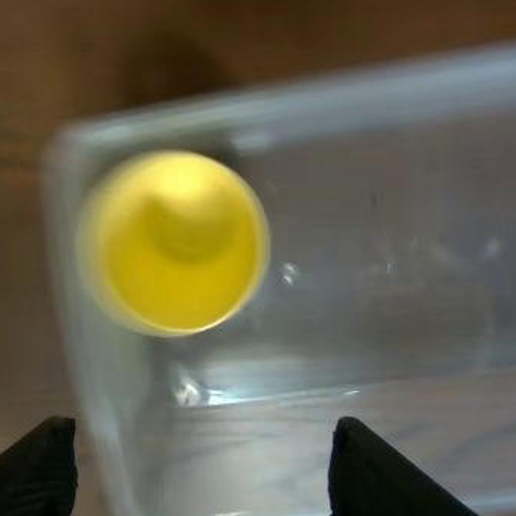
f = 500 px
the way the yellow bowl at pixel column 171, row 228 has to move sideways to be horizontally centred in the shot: right.
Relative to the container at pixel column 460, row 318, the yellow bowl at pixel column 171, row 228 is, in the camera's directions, 0.173m left, 0.050m up and 0.067m back.
